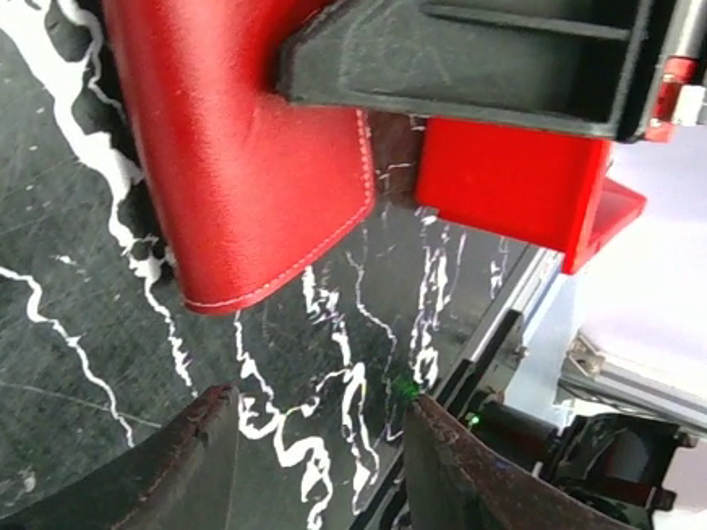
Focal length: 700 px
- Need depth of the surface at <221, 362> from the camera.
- 234 millimetres.
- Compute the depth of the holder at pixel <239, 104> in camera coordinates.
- 164 millimetres.
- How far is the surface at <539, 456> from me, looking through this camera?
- 458 millimetres.
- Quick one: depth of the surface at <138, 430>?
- 207 millimetres.
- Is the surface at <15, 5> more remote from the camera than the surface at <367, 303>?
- No.
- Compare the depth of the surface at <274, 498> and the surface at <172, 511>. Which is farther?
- The surface at <274, 498>.
